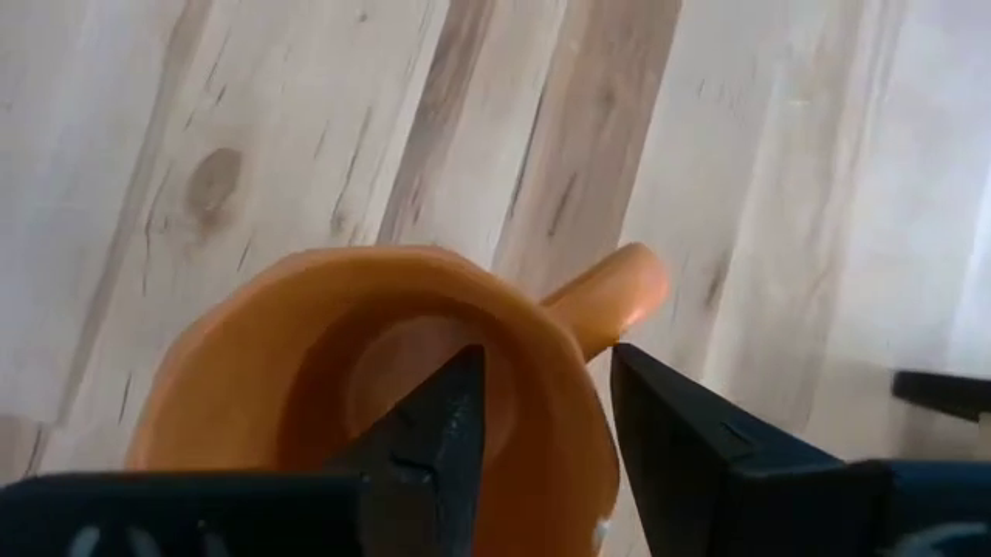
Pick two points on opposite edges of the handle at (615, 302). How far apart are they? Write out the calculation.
Actual size ≈ 1.6 cm
Edge pixels: (590, 267), (632, 324)
Apparent size = sqrt((632 - 590)^2 + (324 - 267)^2) = 71 px
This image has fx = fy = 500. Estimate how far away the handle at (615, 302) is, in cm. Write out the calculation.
Depth = focal length * actual size / apparent size = 500 * 1.6 / 71 = 11.3 cm
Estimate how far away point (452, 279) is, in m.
0.10
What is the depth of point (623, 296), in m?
0.11
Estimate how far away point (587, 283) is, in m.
0.11
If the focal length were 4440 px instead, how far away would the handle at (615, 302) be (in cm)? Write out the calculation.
Depth = focal length * actual size / apparent size = 4440 * 1.6 / 71 = 100.1 cm
